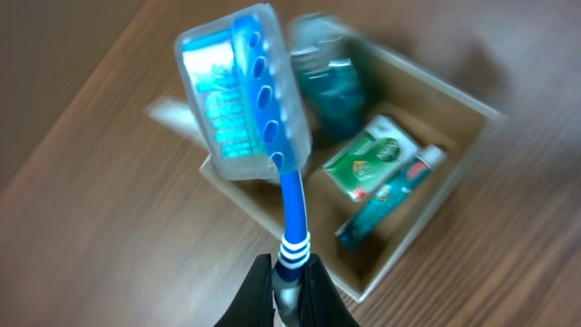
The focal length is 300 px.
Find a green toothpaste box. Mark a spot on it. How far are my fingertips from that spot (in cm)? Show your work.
Where the fingertips would meet: at (288, 268), depth ≈ 9.5 cm
Green toothpaste box: at (382, 148), depth ≈ 31.5 cm
Ahead = object depth - fingertip depth = 31.5 - 9.5 = 22.0 cm
Right of the fingertips ≈ 9.8 cm
Down from the fingertips ≈ -5.1 cm
Distance = sqrt(ahead^2 + right^2 + down^2) = sqrt(22.0^2 + 9.8^2 + (-5.1)^2) = 24.6 cm
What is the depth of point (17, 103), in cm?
47.4
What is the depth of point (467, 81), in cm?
33.3
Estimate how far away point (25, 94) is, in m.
0.473
